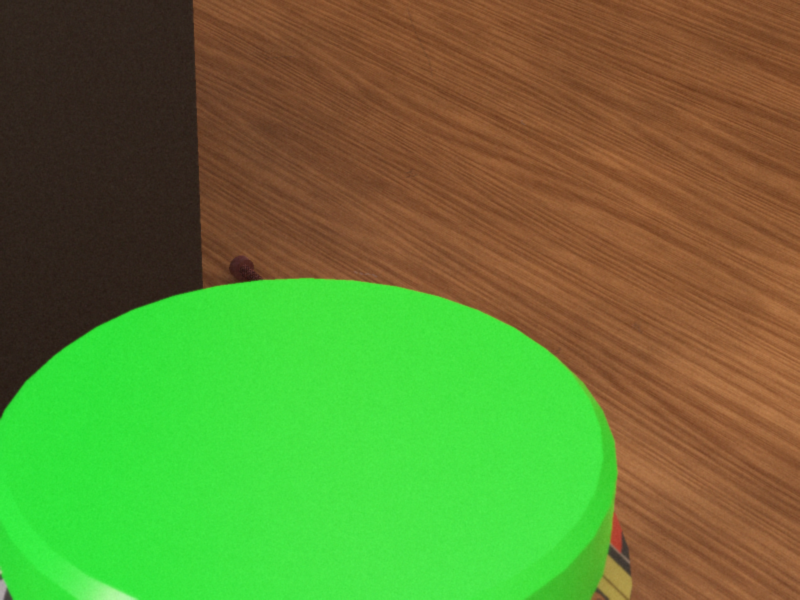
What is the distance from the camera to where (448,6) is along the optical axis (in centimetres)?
61.5

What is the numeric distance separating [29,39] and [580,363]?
16.6 cm

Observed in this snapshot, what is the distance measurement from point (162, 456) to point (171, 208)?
0.460 ft

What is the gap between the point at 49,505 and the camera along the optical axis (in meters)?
0.219

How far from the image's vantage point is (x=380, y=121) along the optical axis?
536 mm

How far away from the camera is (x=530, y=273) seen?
1.514 feet

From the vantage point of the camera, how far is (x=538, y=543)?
21.5 cm

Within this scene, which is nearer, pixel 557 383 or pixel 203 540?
pixel 203 540

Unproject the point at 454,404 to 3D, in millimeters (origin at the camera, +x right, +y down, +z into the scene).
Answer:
(7, 14, 240)

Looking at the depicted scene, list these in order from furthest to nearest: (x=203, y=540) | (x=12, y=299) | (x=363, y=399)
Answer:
1. (x=12, y=299)
2. (x=363, y=399)
3. (x=203, y=540)

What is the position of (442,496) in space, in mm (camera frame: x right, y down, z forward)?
(5, 24, 223)

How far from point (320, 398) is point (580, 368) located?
0.191 metres

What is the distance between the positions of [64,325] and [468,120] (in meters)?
0.218

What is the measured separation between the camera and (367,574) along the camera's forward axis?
0.687 feet

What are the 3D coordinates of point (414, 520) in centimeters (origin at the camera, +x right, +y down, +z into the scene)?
(0.2, 2.7, 21.8)

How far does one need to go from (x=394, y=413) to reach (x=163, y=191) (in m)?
0.134

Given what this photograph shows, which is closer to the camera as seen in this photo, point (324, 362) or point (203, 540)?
point (203, 540)

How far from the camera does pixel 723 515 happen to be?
0.377 meters

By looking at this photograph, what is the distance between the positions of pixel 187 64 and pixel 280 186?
5.82 inches

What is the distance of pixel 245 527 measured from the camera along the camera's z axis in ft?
0.710

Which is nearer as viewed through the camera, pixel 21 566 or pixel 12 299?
pixel 21 566

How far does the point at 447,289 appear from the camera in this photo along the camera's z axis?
0.453 meters

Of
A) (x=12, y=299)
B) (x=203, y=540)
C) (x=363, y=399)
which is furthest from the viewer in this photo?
(x=12, y=299)
